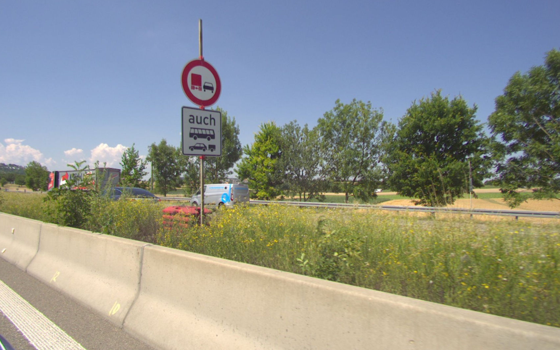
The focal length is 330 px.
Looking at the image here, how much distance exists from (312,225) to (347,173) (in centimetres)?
1184

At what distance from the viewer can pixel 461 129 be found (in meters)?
22.5

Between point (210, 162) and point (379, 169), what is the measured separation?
61.3 feet

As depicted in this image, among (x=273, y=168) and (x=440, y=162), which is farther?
(x=273, y=168)

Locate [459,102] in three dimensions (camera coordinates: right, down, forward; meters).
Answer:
(11.18, -4.40, 21.39)

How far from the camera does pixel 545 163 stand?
20223mm

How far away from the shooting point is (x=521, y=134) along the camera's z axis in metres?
20.1

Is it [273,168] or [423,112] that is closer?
[423,112]

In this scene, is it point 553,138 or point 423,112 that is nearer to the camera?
point 553,138

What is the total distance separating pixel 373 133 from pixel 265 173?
10531 millimetres

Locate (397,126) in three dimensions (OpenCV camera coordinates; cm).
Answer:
(830, -331, 2397)

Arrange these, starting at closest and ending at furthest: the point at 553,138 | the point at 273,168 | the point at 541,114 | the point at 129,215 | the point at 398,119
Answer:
the point at 129,215, the point at 553,138, the point at 541,114, the point at 398,119, the point at 273,168

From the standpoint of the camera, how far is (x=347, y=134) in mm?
25836

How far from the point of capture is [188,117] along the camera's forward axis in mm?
5083

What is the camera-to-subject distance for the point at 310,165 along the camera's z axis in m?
28.0

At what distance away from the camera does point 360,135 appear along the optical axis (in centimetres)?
2796

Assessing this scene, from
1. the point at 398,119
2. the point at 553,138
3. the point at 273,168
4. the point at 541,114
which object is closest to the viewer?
the point at 553,138

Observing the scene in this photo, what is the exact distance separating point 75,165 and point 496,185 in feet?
74.9

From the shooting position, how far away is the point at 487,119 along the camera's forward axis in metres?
21.6

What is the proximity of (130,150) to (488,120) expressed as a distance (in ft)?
149

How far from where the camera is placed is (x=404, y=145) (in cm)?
2363

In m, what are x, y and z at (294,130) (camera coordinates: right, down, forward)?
(1.28, -3.97, 30.59)

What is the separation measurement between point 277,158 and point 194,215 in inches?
1030
